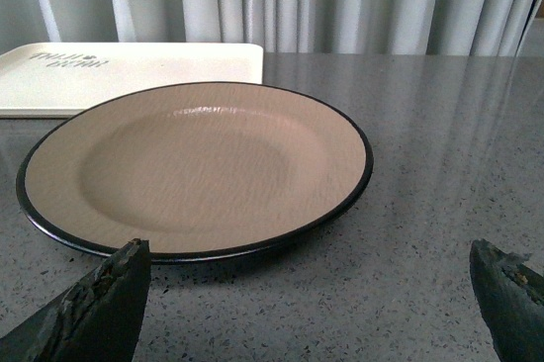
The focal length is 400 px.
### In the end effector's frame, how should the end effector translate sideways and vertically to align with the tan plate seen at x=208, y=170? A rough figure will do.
left 5 centimetres, down 8 centimetres

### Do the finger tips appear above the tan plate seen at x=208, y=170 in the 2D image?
no

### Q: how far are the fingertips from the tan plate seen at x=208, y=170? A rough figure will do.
20 centimetres

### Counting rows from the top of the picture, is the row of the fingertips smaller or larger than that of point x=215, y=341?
smaller

